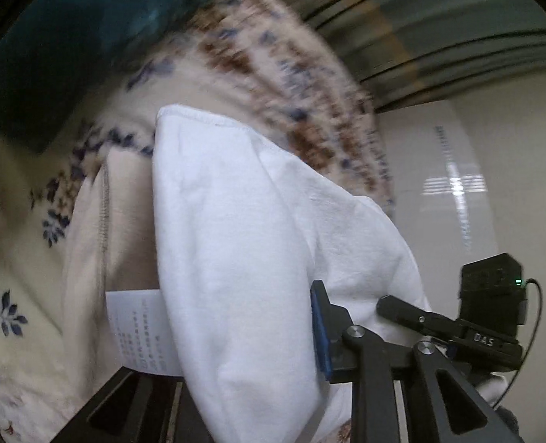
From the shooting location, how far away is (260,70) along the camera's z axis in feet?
1.465

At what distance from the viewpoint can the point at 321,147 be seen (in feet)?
1.875

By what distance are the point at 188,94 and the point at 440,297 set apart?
3.664 ft

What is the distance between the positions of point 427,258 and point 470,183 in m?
0.438

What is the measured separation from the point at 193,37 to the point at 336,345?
19.40 inches

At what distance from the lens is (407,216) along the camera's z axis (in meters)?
0.972

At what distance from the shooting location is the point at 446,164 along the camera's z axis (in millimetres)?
907

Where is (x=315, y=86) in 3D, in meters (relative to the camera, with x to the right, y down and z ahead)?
(0.123, -0.412, 0.615)

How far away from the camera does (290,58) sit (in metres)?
0.548

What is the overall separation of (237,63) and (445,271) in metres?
1.076

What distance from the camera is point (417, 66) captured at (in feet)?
2.830

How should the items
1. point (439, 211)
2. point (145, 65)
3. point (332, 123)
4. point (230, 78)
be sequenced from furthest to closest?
1. point (439, 211)
2. point (332, 123)
3. point (230, 78)
4. point (145, 65)

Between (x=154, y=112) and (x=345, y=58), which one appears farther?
(x=345, y=58)

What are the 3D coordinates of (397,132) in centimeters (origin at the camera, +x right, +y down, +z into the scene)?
(68.8, -50.3, 110.7)

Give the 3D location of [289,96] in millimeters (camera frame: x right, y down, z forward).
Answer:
(35, -304, 509)

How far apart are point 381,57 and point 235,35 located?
3.037 feet

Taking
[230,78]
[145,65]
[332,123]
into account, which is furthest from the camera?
[332,123]

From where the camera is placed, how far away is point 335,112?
675 mm

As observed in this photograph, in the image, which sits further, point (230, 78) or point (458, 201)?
point (458, 201)

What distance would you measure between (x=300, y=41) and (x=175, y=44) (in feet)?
1.720

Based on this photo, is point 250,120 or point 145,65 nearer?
point 145,65

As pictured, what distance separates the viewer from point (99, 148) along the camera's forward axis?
0.707ft

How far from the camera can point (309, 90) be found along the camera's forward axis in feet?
1.920
